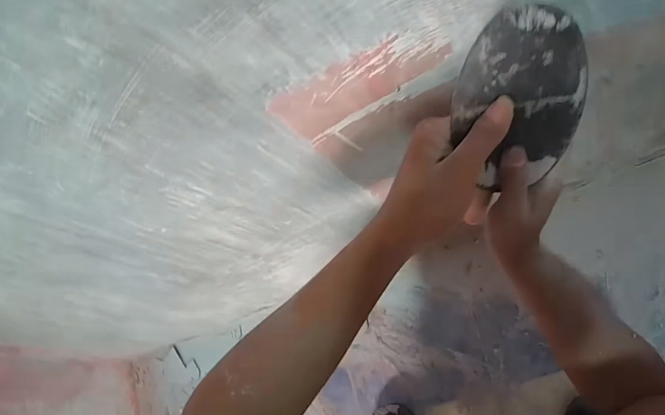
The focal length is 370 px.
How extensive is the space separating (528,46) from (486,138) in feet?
0.239

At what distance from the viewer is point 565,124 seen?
24.0cm

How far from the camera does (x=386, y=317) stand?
70.7 centimetres

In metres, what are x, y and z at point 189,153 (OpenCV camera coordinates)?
(-0.157, -0.058, 0.372)

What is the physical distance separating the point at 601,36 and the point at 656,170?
0.386 meters

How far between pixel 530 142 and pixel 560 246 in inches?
15.34

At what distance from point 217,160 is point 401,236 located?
238 millimetres

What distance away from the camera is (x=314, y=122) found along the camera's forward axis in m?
0.367

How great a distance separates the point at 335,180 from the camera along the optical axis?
0.457 m

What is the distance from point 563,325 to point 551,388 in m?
0.326

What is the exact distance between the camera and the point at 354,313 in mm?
265

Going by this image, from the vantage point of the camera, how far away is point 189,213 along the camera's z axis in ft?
1.543

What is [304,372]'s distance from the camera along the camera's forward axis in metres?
0.251

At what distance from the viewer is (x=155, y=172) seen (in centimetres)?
37.8

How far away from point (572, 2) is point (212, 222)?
49.7cm

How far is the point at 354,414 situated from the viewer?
26.61 inches

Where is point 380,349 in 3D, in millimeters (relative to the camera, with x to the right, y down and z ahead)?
(88, 284, 691)

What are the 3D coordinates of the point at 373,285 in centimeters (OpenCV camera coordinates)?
(2.9, 5.7, 26.5)
